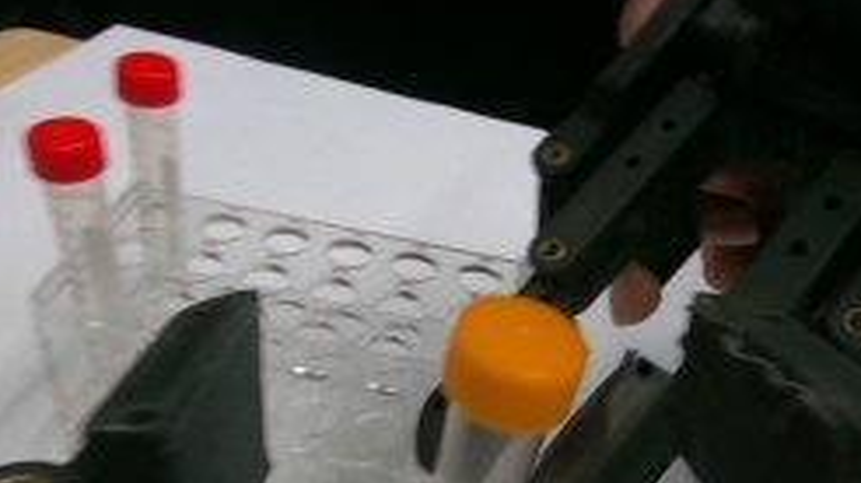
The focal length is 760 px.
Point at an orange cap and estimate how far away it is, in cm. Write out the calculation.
Pixel: (519, 348)
Edge pixels: (453, 343), (576, 384)
Apparent span = sqrt((576 - 453)^2 + (384 - 343)^2) = 130 px
Physical span ≈ 1.9 cm
Distance = focal length * physical span / apparent span = 760 * 1.9 / 130 = 11.1 cm
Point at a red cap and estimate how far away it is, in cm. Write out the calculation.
Pixel: (64, 141)
Edge pixels: (33, 158), (98, 142)
Apparent span = sqrt((98 - 33)^2 + (158 - 142)^2) = 67 px
Physical span ≈ 1.7 cm
Distance = focal length * physical span / apparent span = 760 * 1.7 / 67 = 19.3 cm
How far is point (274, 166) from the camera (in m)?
0.449
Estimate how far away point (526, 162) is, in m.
0.481
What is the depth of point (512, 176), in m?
0.467
